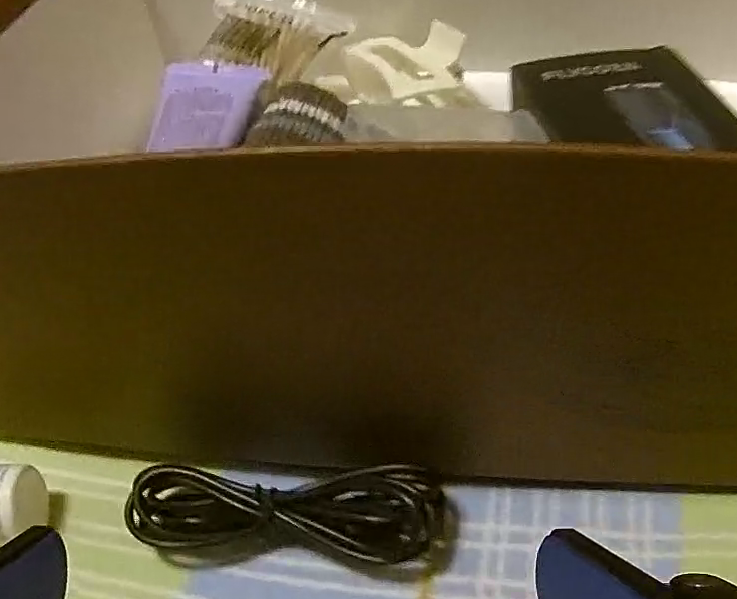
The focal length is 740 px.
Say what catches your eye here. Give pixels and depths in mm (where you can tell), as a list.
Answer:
- purple packet (204, 108): 292 mm
- black case (635, 98): 274 mm
- brown cardboard box (464, 314): 166 mm
- coiled black cable (289, 517)

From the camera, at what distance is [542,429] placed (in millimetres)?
194

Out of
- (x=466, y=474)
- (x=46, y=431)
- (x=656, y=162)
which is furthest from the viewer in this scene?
(x=46, y=431)

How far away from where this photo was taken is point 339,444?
21.3cm

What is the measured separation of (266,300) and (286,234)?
0.88 inches

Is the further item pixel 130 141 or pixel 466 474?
pixel 130 141

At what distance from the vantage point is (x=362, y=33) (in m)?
0.370

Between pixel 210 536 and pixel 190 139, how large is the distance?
15.6 centimetres

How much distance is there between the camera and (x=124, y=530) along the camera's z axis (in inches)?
8.67

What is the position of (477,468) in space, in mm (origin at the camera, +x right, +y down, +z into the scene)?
(32, 48, 213)

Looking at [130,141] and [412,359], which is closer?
[412,359]

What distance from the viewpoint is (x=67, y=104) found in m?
0.301

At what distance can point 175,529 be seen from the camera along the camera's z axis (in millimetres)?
206

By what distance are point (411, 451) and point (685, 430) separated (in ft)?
0.254

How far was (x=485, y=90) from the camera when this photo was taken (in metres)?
0.369

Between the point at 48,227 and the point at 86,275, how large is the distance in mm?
16

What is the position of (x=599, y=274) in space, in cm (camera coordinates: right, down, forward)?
(4.8, -0.6, 15.1)

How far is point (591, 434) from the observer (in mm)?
193
